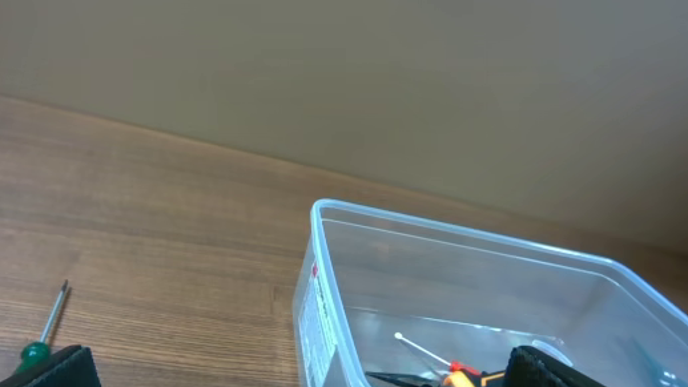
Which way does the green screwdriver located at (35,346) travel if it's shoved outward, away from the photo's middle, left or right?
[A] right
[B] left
B

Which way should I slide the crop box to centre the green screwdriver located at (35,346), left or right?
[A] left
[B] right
A

